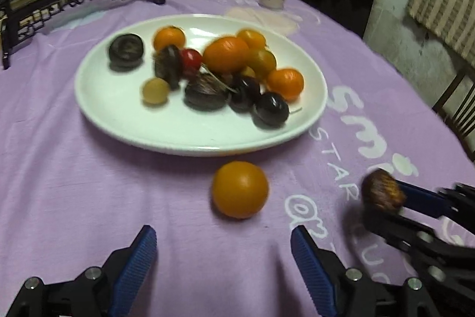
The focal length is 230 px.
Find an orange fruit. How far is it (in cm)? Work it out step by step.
Position in the image: (240, 184)
Endpoints: (233, 217), (247, 162)
Size in the image = sqrt((247 - 233)^2 + (217 - 162)^2) = 57 px
Real size ≈ 3.5 cm
Depth = focal length * real size / size in the image = 230 * 3.5 / 57 = 14.1 cm
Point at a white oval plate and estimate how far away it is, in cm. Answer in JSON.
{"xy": [109, 98], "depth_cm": 19.4}
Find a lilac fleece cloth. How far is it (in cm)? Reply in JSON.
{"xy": [28, 191], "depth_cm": 13.6}
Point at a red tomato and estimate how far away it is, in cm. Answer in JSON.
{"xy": [190, 56], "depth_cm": 21.2}
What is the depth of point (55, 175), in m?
0.151
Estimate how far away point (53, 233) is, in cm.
12.6
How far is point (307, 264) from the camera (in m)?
0.093
